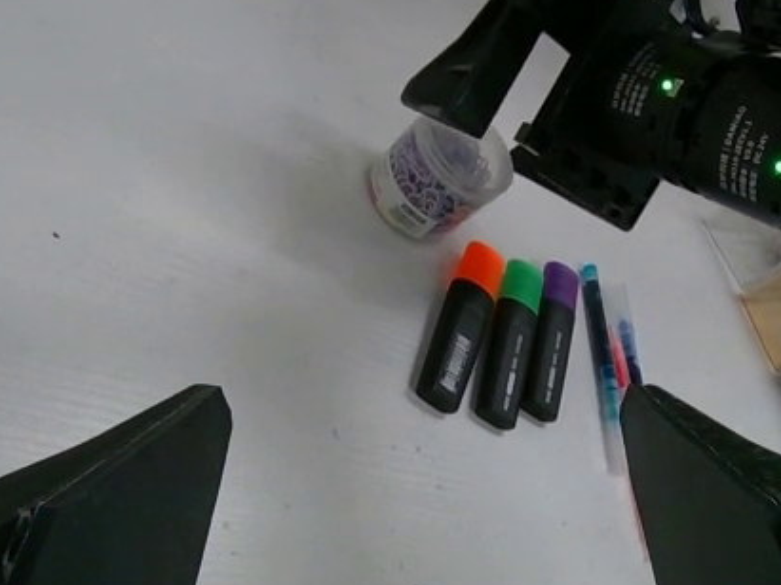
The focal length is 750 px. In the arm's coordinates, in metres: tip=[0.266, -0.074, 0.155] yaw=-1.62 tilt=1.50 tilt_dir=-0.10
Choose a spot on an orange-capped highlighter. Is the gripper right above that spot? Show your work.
Orange-capped highlighter: pixel (466, 316)
Going straight down, the gripper lands at: (163, 567)
Gap right in the picture ≈ 0.120 m
Gap up in the picture ≈ 0.142 m
Picture right, in the arm's axes = (cos(yaw), sin(yaw)) = (cos(-1.62), sin(-1.62)) = (-0.049, -0.999)
Picture up, in the arm's axes = (-sin(yaw), cos(yaw)) = (0.999, -0.049)
Move = gap right × picture right + gap up × picture up = 0.120 × (-0.049, -0.999) + 0.142 × (0.999, -0.049) = (0.136, -0.127) m
Target = tip + move = (0.266, -0.074) + (0.136, -0.127) = (0.402, -0.201) m
Distance to move = √(0.136² + (-0.127)²) = 0.186 m
Lined up (within 0.02 m)? 0.186 ≥ 0.02, so no
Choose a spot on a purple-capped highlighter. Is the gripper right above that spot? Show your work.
Purple-capped highlighter: pixel (557, 308)
Going straight down, the gripper lands at: (163, 567)
Gap right in the picture ≈ 0.189 m
Gap up in the picture ≈ 0.175 m
Picture right, in the arm's axes = (cos(yaw), sin(yaw)) = (cos(-1.62), sin(-1.62)) = (-0.049, -0.999)
Picture up, in the arm's axes = (-sin(yaw), cos(yaw)) = (0.999, -0.049)
Move = gap right × picture right + gap up × picture up = 0.189 × (-0.049, -0.999) + 0.175 × (0.999, -0.049) = (0.166, -0.197) m
Target = tip + move = (0.266, -0.074) + (0.166, -0.197) = (0.432, -0.271) m
Distance to move = √(0.166² + (-0.197)²) = 0.258 m
Lined up (within 0.02 m)? 0.258 ≥ 0.02, so no
